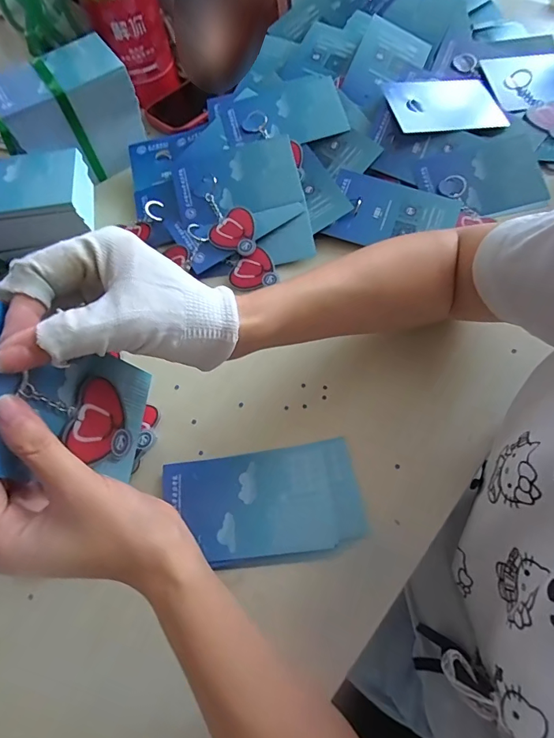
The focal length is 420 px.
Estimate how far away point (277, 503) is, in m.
0.332
